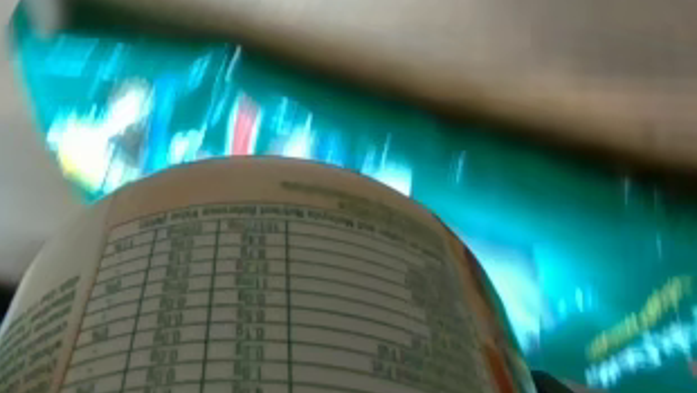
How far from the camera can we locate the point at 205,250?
78 mm

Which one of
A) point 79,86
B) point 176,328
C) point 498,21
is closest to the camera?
point 176,328

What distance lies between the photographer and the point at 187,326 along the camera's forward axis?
0.069 meters

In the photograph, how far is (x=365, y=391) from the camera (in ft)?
0.223

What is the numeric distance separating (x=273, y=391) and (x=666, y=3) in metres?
0.101

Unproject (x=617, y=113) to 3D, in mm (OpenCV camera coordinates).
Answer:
(55, -18, 158)

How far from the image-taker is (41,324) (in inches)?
3.04

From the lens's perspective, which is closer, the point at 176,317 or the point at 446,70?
the point at 176,317

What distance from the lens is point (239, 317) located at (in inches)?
2.77

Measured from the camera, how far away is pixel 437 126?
6.72 inches

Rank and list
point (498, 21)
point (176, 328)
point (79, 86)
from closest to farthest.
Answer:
point (176, 328)
point (498, 21)
point (79, 86)

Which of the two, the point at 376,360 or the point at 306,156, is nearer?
the point at 376,360

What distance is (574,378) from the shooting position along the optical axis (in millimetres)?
275

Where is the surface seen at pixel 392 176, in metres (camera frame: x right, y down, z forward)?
(0.010, -0.005, 0.173)

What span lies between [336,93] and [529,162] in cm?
4.6

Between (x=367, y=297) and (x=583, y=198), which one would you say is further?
(x=583, y=198)

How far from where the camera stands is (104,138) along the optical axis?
0.180 metres

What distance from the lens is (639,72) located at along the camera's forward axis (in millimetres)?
145

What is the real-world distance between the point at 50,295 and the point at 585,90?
0.114 m

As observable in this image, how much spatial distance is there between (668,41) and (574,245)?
6.4cm

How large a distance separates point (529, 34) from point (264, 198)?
0.078 m

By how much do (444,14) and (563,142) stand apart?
47 millimetres

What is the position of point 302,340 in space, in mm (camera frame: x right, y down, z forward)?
(-5, 13, 70)
